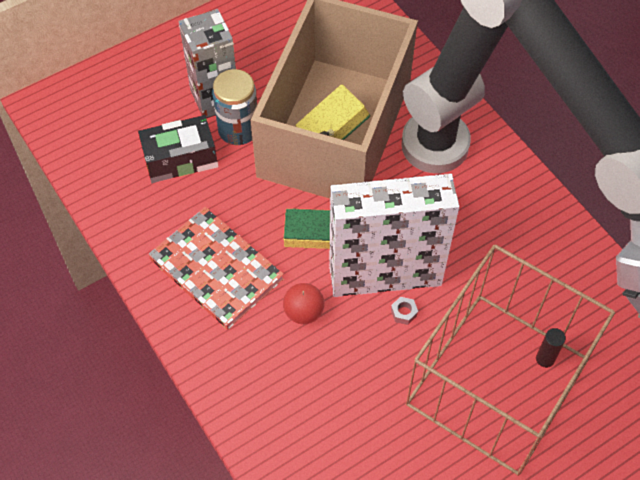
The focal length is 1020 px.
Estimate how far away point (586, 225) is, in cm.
177.9
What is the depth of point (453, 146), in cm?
182.2
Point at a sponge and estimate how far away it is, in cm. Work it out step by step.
Pixel: (307, 228)
Edge pixels: (306, 247), (308, 209)
Size in the image = sqrt((308 - 306)^2 + (247 - 209)^2) = 38 px
Physical size ≈ 6.6 cm
Depth = focal length * physical size / size in the image = 1020 * 6.6 / 38 = 177.2 cm
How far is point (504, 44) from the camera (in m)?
3.00
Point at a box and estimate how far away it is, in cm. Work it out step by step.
Pixel: (391, 234)
Edge pixels: (330, 241), (453, 229)
Size in the image = sqrt((453 - 330)^2 + (241 - 229)^2) = 124 px
Physical size ≈ 19.0 cm
Depth = focal length * physical size / size in the image = 1020 * 19.0 / 124 = 156.3 cm
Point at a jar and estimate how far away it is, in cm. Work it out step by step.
Pixel: (234, 106)
Edge pixels: (235, 69), (235, 144)
Size in the image = 144 - 69 = 75 px
Physical size ≈ 14.1 cm
Depth = focal length * physical size / size in the image = 1020 * 14.1 / 75 = 191.8 cm
